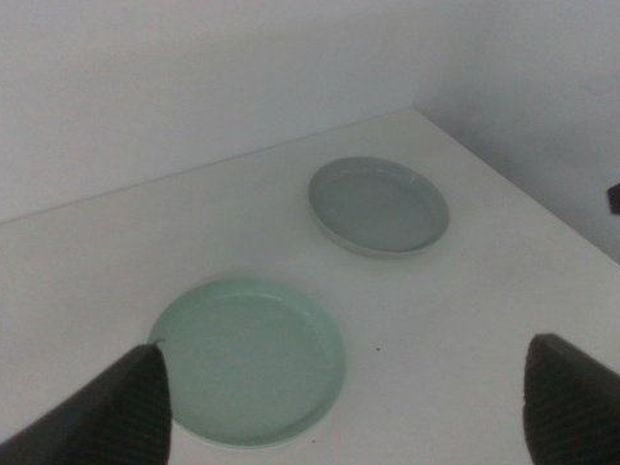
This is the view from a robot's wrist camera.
The picture puts the spot at pixel x=585, y=145 at a depth of 33.7 inches.
The spot at pixel x=486, y=331 lies at a distance from the spot at pixel x=536, y=96 of about 18.2 inches.
Of the spot at pixel x=486, y=331 and the spot at pixel x=382, y=181, nearest the camera position is the spot at pixel x=486, y=331.
The distance from the camera to the spot at pixel x=536, y=96 is 35.8 inches.
The camera sees the spot at pixel x=442, y=323 at a depth of 24.5 inches.
